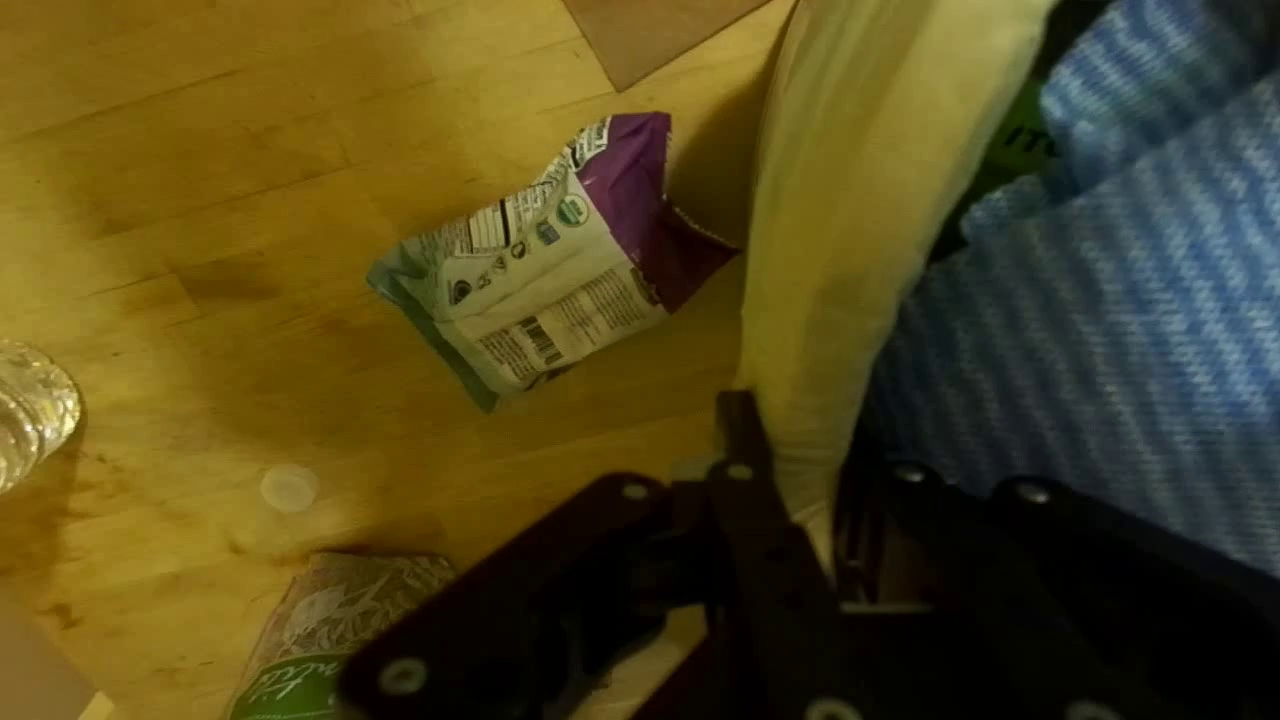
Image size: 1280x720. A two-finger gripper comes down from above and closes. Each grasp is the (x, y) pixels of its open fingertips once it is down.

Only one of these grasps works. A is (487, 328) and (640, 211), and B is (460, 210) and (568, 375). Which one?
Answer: B

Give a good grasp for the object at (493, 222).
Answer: [[501, 186], [614, 348]]

